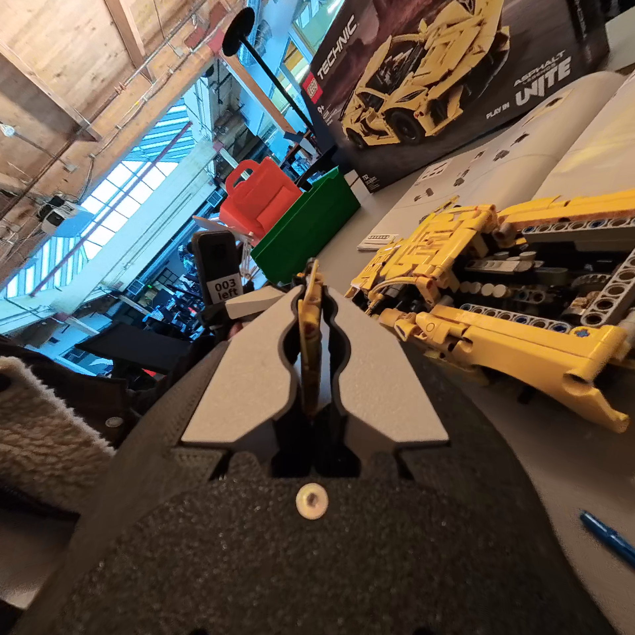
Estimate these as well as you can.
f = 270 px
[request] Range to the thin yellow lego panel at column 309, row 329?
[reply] 10.4cm
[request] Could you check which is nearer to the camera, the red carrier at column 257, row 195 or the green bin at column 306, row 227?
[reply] The green bin
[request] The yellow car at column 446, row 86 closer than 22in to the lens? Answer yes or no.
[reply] Yes
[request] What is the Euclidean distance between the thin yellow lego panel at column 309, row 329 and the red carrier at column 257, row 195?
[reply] 112.7cm
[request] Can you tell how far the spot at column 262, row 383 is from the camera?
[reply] 7.9cm
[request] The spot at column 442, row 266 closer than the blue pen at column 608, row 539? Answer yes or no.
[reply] No
